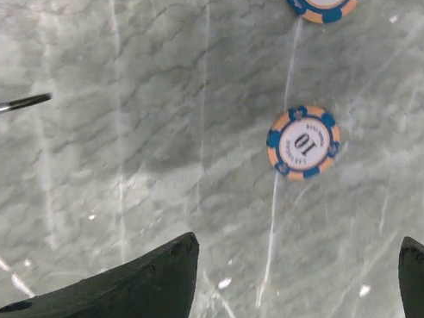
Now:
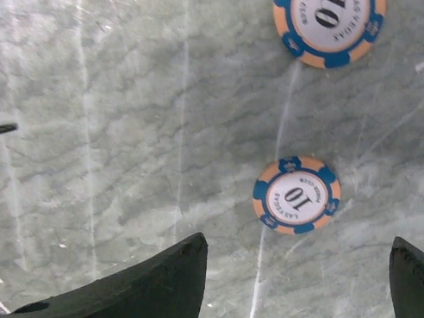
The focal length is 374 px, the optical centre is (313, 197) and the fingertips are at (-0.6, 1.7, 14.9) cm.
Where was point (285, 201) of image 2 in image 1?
[294, 148]
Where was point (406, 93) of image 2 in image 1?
[384, 43]
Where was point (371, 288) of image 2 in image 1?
[367, 225]
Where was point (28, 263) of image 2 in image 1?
[56, 240]
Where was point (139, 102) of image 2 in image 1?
[166, 64]
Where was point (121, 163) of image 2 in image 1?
[150, 125]
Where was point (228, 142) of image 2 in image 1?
[244, 97]
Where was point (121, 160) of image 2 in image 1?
[149, 122]
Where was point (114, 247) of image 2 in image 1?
[141, 213]
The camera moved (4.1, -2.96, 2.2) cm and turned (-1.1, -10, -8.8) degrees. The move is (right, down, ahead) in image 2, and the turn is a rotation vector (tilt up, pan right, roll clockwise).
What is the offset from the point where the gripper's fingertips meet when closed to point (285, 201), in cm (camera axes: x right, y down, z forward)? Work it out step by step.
In image 1: (294, 148)
Lens distortion: small
With the camera's turn undone = (294, 148) rotated by (1.1, 10, 8.8) degrees = (368, 143)
Shift in x = 368 − 285 = 83 px
Pixels from centre = 368 − 313 = 55 px
Depth = (focal length × move right − pixels from centre × move ahead) / shift = (374 × 4.1 − 55 × 2.2) / 83 = (1533.4 − 121) / 83 = 1412.4 / 83 = 17.0 cm
Right of the camera = (x − centre x) × depth / focal length = (285 − 313) × 17.0 / 374 = -1.3 cm
Down from the camera = (y − centre y) × depth / focal length = (201 − 197) × 17.0 / 374 = 0.2 cm
Offset = (right, down, depth) − fingertips = (-1.3, 0.2, 17.0) − (-0.6, 1.7, 14.9) = (-0.7, -1.5, 2.1) cm
Is that point where the fingertips would close? no
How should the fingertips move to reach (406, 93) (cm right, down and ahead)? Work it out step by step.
In image 1: (384, 43)
Lens distortion: small
With the camera's turn undone = (384, 43) rotated by (1.1, 10, 8.8) degrees = (481, 44)
Shift in x = 481 − 406 = 75 px
Pixels from centre = 481 − 313 = 168 px
Depth = (focal length × move right − pixels from centre × move ahead) / shift = (374 × 4.1 − 168 × 2.2) / 75 = (1533.4 − 369.6) / 75 = 1163.8 / 75 = 15.5 cm
Right of the camera = (x − centre x) × depth / focal length = (406 − 313) × 15.5 / 374 = 3.9 cm
Down from the camera = (y − centre y) × depth / focal length = (93 − 197) × 15.5 / 374 = -4.3 cm
Offset = (right, down, depth) − fingertips = (3.9, -4.3, 15.5) − (-0.6, 1.7, 14.9) = (4.5, -6.0, 0.6) cm
Is that point where the fingertips would close? no
